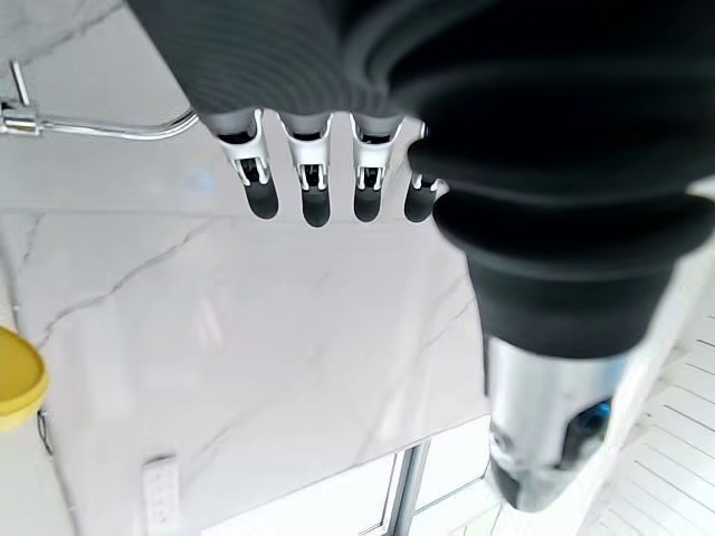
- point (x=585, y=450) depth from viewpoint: 66 mm.
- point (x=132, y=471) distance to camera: 711 mm.
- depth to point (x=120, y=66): 496 mm.
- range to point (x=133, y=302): 609 mm.
